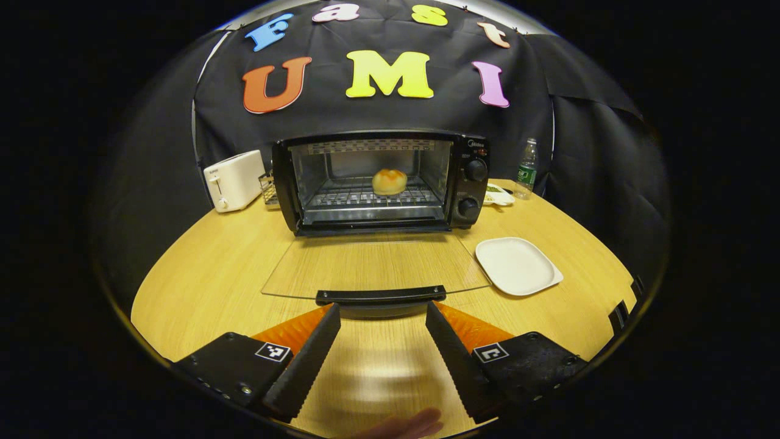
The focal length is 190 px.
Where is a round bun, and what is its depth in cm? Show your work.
Location: (388, 182)
Edges: (372, 182), (406, 182)
Apparent span = 406 − 372 = 34 px
True span ≈ 6.4 cm
Distance = focal length × true span ÷ apparent span = 190 × 6.4 ÷ 34 = 35.8 cm
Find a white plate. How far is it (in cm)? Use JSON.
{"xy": [521, 270], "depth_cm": 23.9}
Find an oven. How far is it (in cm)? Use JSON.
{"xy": [331, 166], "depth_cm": 46.6}
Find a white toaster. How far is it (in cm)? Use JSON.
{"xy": [234, 174], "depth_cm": 37.2}
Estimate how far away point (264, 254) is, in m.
0.28
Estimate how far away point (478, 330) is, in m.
0.09
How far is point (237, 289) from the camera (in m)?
0.21
